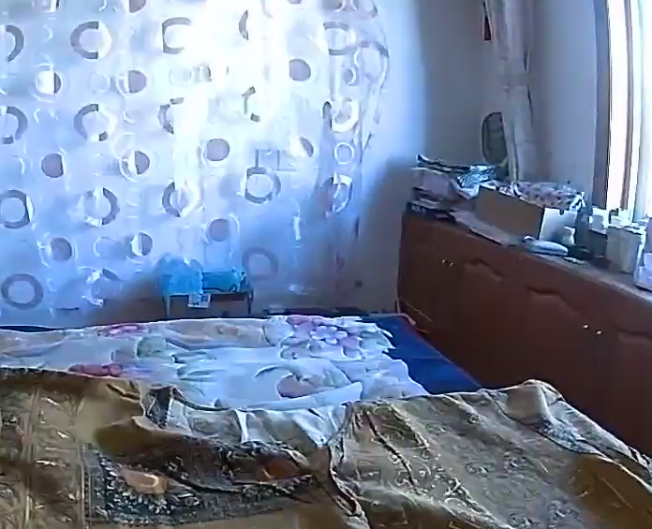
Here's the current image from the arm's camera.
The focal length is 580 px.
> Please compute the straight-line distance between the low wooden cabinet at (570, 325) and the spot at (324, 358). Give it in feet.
2.6 feet
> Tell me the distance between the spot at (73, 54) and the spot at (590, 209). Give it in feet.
6.2 feet
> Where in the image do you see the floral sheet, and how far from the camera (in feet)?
(252, 353), 4.4 feet
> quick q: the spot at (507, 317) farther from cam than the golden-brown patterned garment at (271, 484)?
yes
